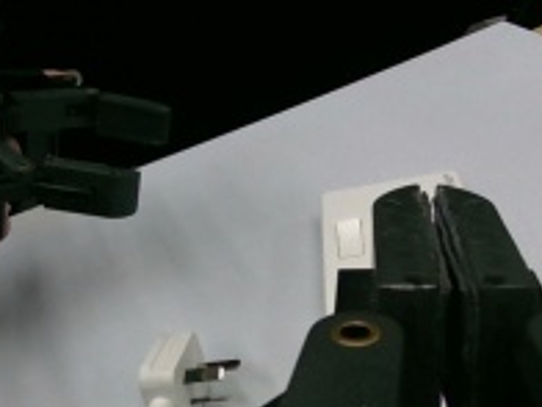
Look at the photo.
Check whether the surface at 29,150 lies at a greater depth than the surface at 324,142. Write 1 for yes and 0 for no.
0
Find the depth of the plug at 175,369. I need it in cm. Roughly is fine.
27 cm
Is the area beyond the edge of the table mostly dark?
Yes, it is almost entirely black beyond the table's edge.
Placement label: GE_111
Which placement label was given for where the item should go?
The placement label given is GE_111.
For the surface at 64,236 and the surface at 150,394, how much farther from the camera is the first in cm? Roughly is fine.
18 cm
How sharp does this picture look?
Somewhat blurry and low resolution
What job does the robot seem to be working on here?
Possibly plugging something into a socket
Length of the straight line joining the surface at 324,142 and the surface at 29,150 in cm? Roughly is fine.
21 cm
